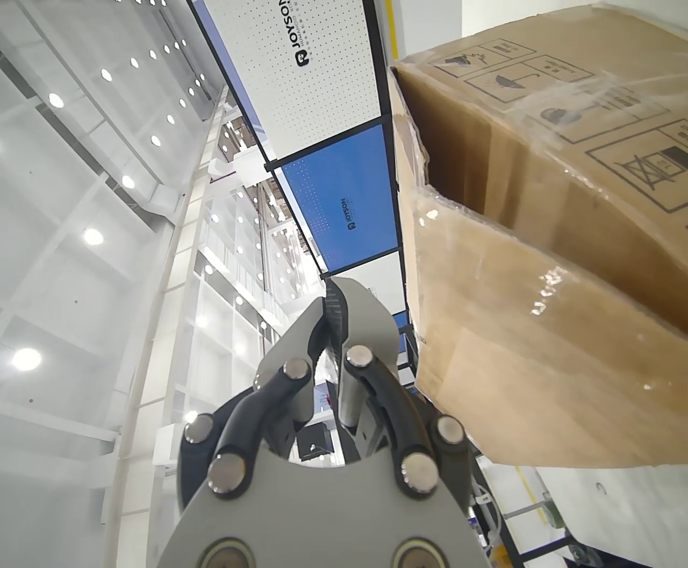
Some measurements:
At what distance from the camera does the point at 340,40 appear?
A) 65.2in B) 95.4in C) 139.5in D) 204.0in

A

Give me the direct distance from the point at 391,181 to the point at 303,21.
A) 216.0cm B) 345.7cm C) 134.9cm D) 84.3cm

C

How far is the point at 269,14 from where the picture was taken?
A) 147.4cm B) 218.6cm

A

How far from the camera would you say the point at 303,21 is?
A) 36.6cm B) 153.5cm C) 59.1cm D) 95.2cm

B

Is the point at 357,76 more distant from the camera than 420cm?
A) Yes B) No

B

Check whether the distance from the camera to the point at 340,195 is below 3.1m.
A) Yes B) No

A

